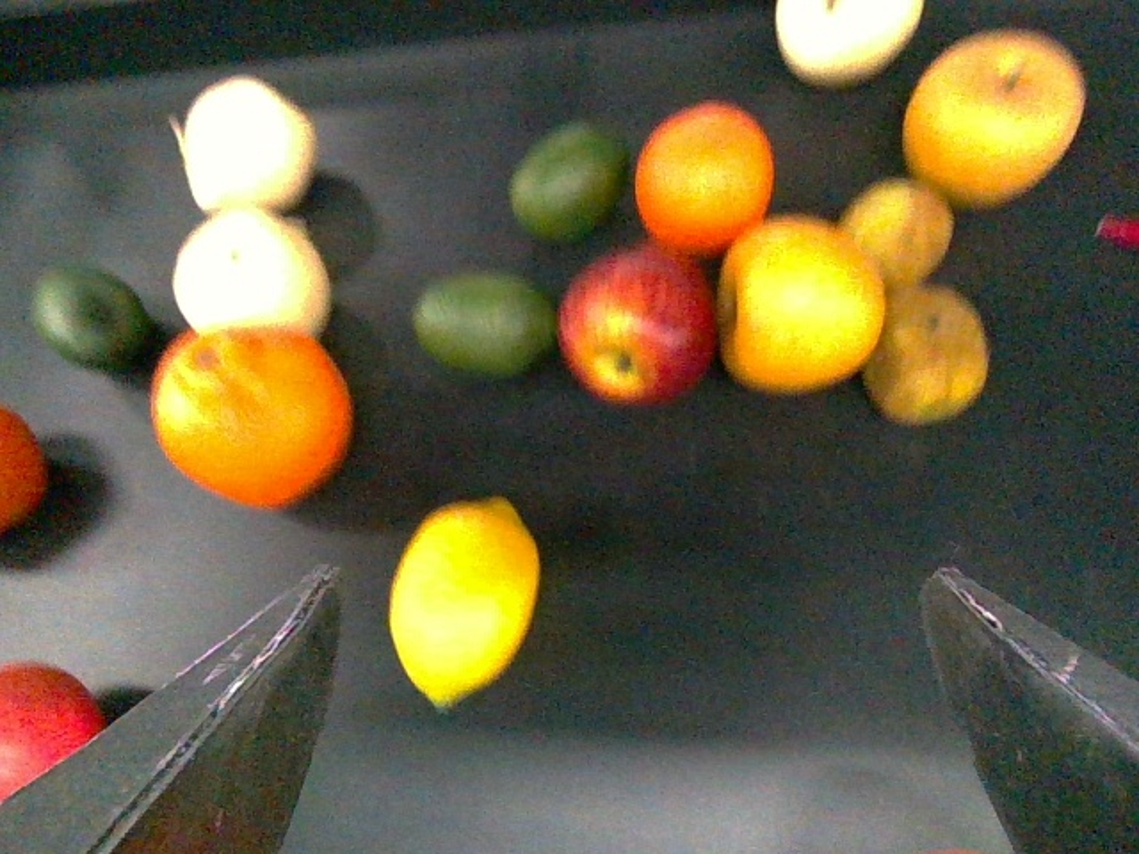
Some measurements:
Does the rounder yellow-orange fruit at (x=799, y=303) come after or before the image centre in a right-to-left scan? before
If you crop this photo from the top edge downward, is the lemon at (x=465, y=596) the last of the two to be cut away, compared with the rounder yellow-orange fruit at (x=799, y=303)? yes
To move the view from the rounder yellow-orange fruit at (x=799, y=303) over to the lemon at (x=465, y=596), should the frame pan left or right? left
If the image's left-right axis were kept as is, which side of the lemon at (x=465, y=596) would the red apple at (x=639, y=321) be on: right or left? right
